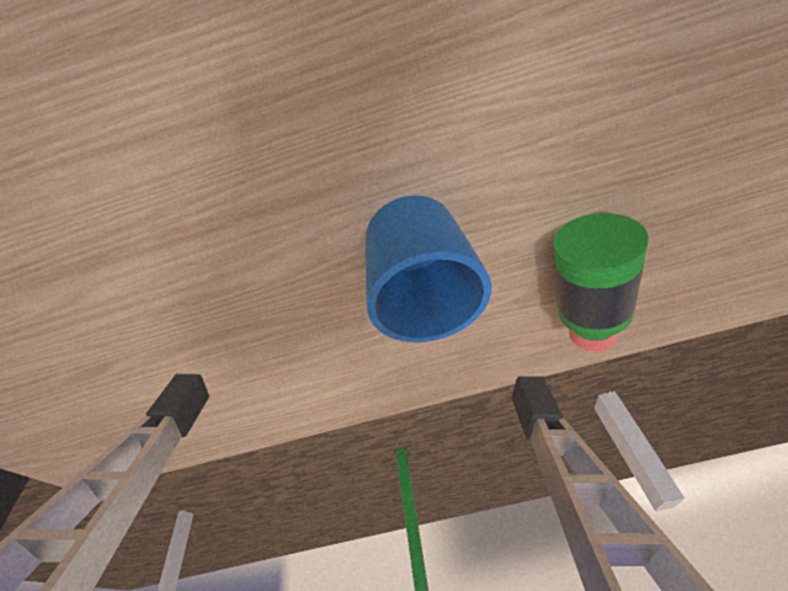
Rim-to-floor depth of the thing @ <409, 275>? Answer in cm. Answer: Around 4.9 centimeters
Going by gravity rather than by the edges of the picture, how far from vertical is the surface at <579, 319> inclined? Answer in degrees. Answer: Around 39 degrees
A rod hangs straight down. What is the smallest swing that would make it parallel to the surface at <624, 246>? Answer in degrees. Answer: Around 0 degrees
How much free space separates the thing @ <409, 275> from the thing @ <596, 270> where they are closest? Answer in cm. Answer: Around 5.1 centimeters
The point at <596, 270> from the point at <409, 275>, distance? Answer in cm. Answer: Around 9.7 centimeters
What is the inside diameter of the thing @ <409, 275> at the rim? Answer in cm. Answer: Around 5.0 centimeters
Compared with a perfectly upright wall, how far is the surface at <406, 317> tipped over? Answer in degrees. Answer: Around 3 degrees
